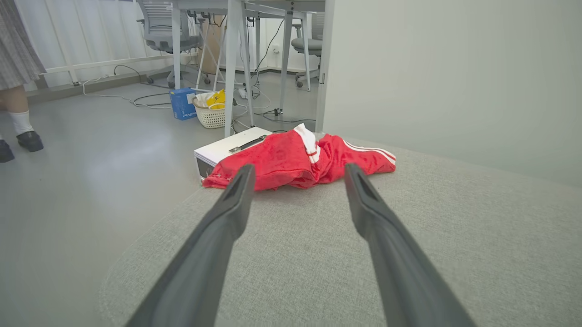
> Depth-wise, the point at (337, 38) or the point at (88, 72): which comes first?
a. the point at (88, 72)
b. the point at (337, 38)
b
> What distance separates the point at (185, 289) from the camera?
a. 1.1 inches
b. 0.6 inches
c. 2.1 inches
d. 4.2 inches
c
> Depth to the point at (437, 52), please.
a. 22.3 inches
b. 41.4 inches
a
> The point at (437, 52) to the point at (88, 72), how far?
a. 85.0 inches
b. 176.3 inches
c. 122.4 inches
c
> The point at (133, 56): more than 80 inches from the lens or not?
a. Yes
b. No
a
